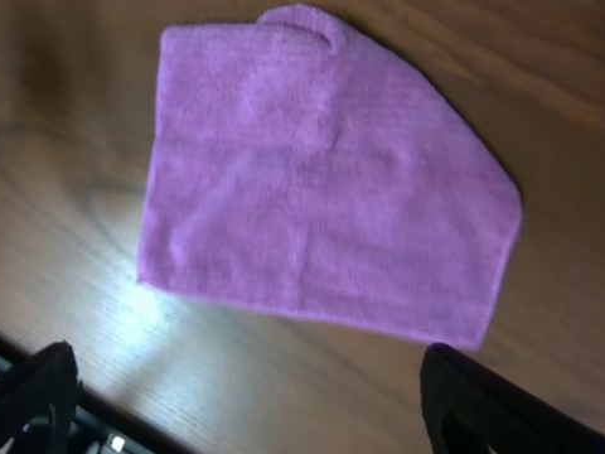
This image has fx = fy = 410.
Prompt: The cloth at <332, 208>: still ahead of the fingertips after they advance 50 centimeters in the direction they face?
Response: no

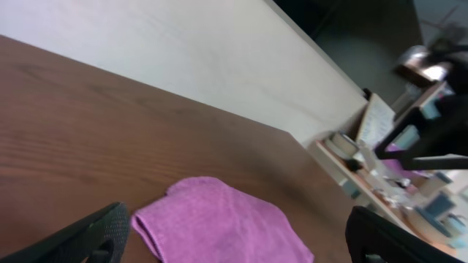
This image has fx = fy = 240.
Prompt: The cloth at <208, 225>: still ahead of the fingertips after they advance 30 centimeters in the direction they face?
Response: no

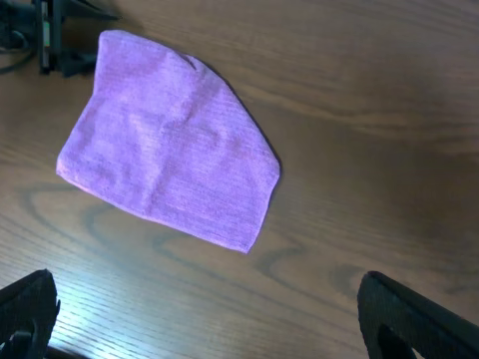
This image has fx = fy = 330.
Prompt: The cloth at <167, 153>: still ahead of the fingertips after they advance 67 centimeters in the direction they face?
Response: no

